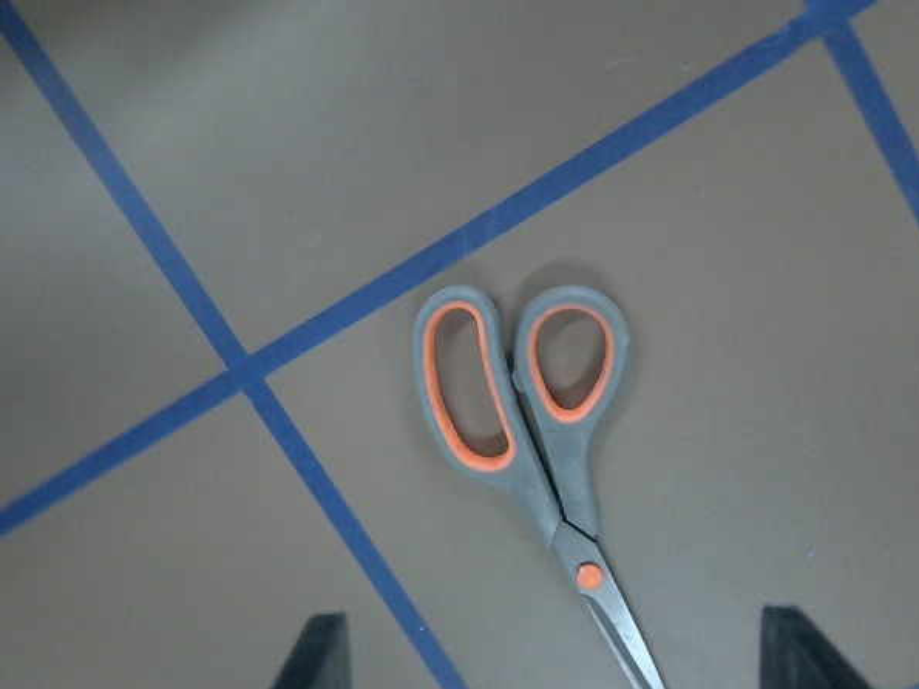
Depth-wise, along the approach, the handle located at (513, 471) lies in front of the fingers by 9 cm.
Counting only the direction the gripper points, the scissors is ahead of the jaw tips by 9 cm.
